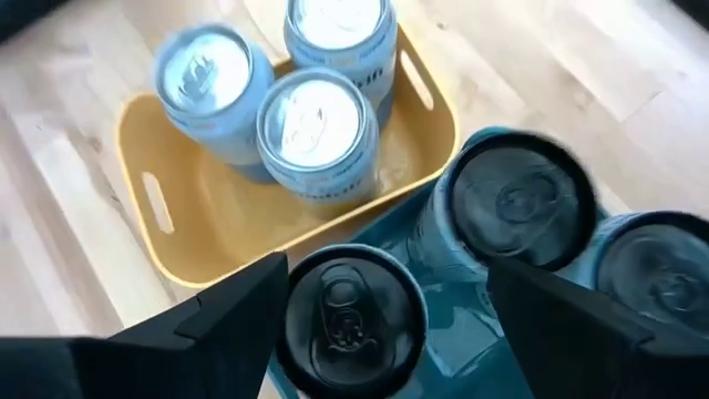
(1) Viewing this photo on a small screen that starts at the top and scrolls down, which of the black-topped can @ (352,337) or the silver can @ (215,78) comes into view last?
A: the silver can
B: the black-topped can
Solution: B: the black-topped can
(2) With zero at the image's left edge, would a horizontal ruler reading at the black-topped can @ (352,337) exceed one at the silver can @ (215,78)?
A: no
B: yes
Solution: B: yes
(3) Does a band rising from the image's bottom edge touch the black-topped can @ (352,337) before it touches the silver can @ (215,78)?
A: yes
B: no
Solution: A: yes
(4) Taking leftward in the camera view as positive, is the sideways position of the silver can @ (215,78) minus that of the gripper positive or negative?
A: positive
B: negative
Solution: A: positive
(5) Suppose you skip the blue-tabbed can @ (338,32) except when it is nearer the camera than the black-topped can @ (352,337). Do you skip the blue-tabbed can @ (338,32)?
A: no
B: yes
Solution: B: yes
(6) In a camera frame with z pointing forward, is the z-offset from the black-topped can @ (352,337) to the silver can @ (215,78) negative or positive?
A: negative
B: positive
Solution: B: positive
